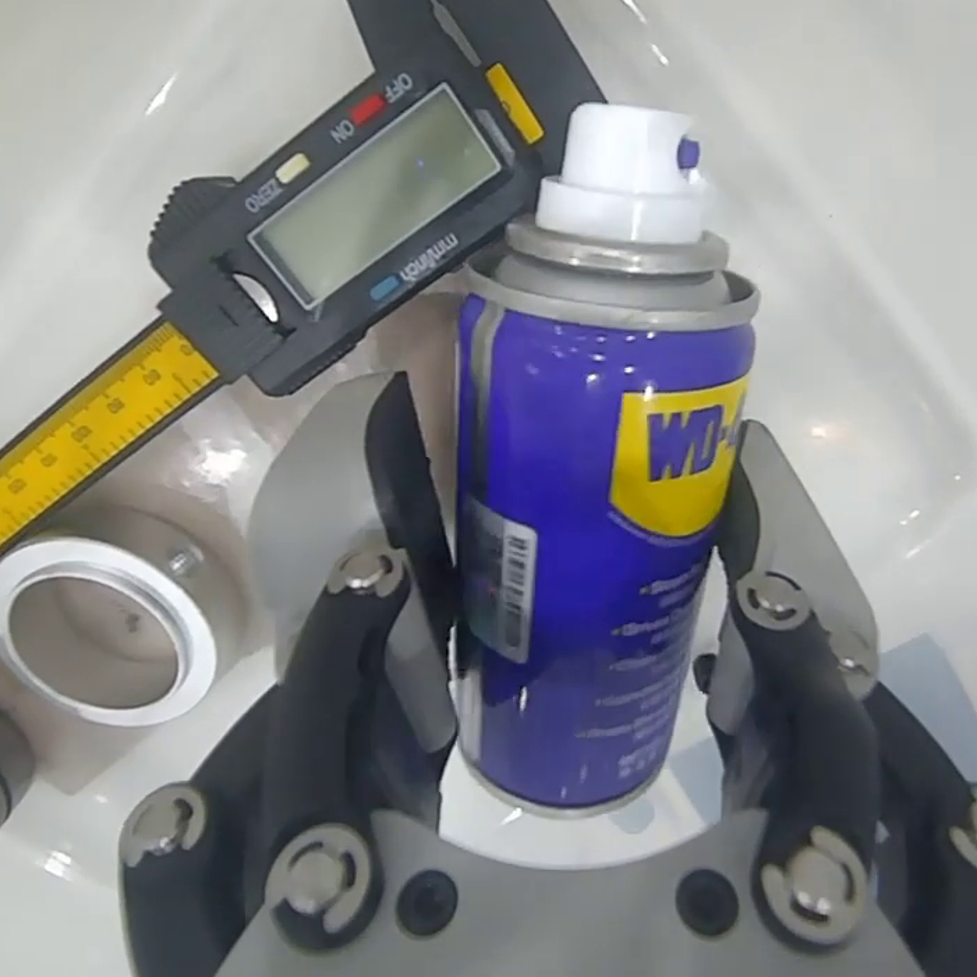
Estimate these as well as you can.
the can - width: 0.041m
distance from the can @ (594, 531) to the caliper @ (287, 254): 0.065m
